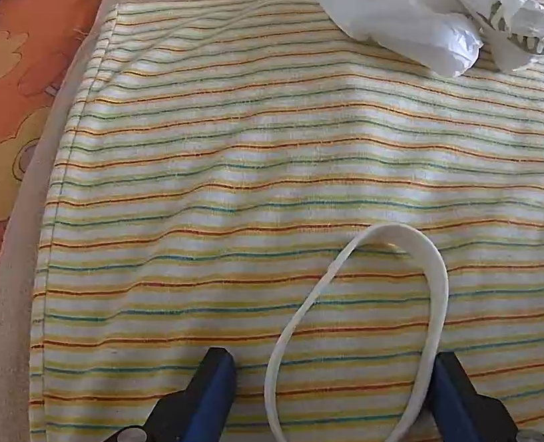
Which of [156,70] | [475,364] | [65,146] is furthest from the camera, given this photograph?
[156,70]

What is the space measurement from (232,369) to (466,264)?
85mm

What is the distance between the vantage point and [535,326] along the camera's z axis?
11.8 cm

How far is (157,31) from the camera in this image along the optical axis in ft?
0.653

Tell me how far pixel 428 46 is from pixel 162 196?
0.415ft

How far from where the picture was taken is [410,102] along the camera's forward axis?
0.164 meters

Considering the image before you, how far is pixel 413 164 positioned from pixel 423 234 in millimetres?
33

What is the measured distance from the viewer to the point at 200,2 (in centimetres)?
21.2

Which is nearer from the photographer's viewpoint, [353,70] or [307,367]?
[307,367]

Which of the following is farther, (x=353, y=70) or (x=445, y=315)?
(x=353, y=70)

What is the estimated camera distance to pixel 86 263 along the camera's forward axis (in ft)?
0.438

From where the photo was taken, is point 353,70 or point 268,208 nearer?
point 268,208

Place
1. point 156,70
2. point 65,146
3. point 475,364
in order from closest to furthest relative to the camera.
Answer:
point 475,364, point 65,146, point 156,70

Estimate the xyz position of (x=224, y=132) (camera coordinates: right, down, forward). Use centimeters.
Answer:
(-1.9, -3.5, 15.9)

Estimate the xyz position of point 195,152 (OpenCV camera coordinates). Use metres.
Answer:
(-0.030, -0.027, 0.156)

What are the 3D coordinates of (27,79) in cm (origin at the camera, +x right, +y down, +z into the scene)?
(-15.5, -9.0, 21.3)

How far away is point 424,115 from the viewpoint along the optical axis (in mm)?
161

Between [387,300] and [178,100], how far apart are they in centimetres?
12.0

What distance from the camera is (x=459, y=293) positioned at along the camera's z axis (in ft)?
0.407

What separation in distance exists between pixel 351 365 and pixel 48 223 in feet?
0.390

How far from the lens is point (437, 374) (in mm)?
99

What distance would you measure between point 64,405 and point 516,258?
16.3 cm

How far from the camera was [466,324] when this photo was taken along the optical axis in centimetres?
11.9
